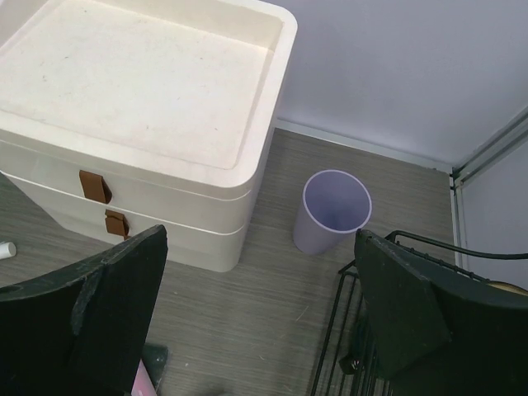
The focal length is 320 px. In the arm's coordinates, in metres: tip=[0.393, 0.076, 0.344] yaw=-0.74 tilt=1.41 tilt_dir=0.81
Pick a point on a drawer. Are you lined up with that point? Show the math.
Drawer: at (180, 206)
Where the gripper would land if lowered vertically: (231, 335)
Gap right in the picture ≈ -0.059 m
Gap up in the picture ≈ 0.081 m
Picture right, in the arm's axes = (cos(yaw), sin(yaw)) = (cos(-0.74), sin(-0.74)) = (0.738, -0.674)
Picture up, in the arm's axes = (-sin(yaw), cos(yaw)) = (0.674, 0.738)
Move = gap right * picture right + gap up * picture up = -0.059 * (0.738, -0.674) + 0.081 * (0.674, 0.738) = (0.011, 0.100) m
Target = tip + move = (0.393, 0.076) + (0.011, 0.100) = (0.404, 0.176) m
Length of the move = sqrt(0.011^2 + 0.100^2) = 0.101 m
Lined up (within 0.02 m)? 0.101 >= 0.02, so no
